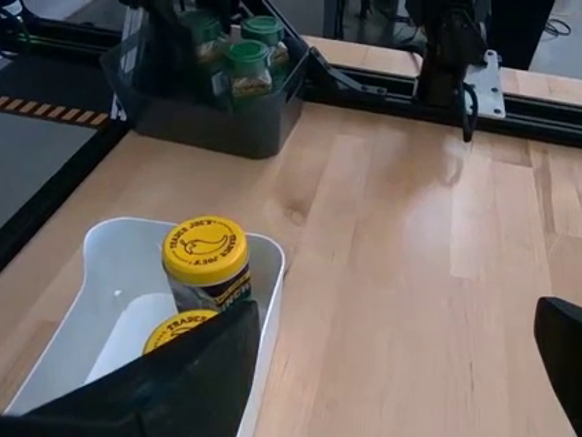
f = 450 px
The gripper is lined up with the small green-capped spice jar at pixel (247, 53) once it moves eleven centimetres to the left and eight centimetres up.
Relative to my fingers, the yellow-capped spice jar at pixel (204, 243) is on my left.
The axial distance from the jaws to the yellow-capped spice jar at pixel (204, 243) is fifteen centimetres.
